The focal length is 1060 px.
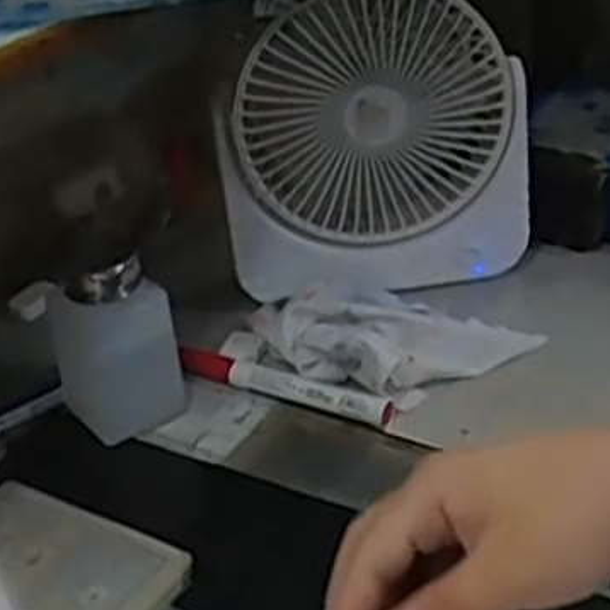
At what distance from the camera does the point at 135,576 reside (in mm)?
485

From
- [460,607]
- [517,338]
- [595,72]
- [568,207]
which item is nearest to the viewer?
[460,607]

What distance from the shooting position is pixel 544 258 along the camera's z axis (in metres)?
0.727

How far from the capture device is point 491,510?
1.251 feet

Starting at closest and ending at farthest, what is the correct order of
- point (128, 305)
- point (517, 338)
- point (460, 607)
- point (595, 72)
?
point (460, 607)
point (128, 305)
point (517, 338)
point (595, 72)

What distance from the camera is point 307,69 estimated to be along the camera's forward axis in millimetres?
617

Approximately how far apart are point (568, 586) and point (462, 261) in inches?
13.68

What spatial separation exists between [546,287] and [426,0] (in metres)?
0.206

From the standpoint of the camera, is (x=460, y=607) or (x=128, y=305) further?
(x=128, y=305)

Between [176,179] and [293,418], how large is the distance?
29.6 cm

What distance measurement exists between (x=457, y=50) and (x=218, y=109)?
0.523 feet

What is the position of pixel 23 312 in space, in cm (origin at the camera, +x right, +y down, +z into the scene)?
(-18.6, 0.5, 70.9)

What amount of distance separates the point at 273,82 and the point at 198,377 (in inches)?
7.05

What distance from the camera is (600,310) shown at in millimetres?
672

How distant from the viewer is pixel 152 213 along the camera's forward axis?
2.624 ft

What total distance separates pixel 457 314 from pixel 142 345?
0.664 feet

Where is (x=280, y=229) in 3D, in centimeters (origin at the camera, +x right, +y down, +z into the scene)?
(-1.5, -4.8, 67.1)

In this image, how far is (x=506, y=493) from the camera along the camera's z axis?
15.05 inches

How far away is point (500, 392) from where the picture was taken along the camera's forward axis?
0.599m

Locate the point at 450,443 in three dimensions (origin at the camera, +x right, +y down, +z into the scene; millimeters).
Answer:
(79, 75, 575)

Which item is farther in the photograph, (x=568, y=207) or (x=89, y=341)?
(x=568, y=207)

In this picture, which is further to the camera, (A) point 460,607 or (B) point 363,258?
(B) point 363,258

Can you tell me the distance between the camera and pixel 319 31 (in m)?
0.601
